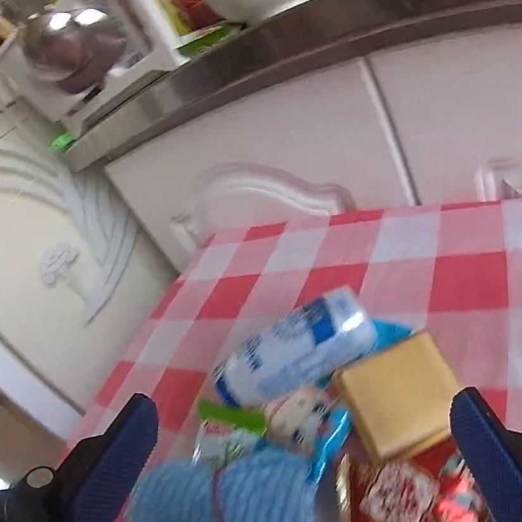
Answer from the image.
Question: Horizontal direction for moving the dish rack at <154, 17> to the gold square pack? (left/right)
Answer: Right

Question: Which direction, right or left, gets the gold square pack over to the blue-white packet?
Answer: Left

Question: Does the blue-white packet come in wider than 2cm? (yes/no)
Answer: Yes

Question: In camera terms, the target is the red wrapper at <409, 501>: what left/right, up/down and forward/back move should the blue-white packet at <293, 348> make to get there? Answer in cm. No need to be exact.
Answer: 5cm right; 6cm down; 5cm back

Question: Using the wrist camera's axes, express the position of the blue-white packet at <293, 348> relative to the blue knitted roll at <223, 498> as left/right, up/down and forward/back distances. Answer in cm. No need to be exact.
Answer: 3cm right; 6cm up; 5cm forward

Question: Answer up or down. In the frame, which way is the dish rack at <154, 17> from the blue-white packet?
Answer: Up

